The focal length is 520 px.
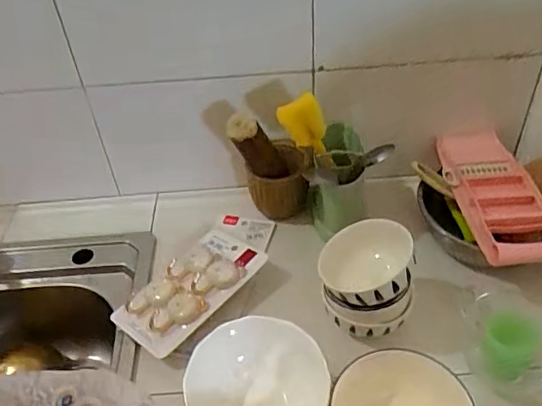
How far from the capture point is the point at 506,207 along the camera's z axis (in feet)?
2.241

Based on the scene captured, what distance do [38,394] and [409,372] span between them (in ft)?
1.065

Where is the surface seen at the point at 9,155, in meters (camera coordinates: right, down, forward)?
(-0.402, -0.072, 0.804)

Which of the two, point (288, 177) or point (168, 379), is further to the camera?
point (288, 177)

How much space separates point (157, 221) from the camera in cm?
86.9

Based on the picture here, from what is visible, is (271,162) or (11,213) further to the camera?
(11,213)

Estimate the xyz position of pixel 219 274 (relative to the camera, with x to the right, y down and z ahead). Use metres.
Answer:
(-0.068, 0.095, 0.686)

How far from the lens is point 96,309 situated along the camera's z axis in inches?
29.81

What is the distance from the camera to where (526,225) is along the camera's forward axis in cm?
65.5

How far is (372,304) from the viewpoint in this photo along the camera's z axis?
586 millimetres

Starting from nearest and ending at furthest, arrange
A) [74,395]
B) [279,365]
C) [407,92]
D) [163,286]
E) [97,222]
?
[74,395] → [279,365] → [163,286] → [407,92] → [97,222]

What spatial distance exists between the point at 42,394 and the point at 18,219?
0.624 meters

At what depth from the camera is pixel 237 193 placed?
2.896 feet

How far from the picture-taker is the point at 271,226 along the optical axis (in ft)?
2.627

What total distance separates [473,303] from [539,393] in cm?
11.6

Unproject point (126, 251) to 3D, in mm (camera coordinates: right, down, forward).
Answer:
(-219, 74, 787)

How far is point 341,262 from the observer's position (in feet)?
2.123

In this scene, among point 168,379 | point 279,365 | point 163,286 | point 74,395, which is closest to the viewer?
point 74,395

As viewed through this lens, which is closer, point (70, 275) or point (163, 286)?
point (163, 286)

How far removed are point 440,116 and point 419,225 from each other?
0.627ft

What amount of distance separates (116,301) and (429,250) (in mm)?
458

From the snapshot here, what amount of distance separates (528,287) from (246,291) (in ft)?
1.238

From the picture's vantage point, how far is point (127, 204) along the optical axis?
871 mm
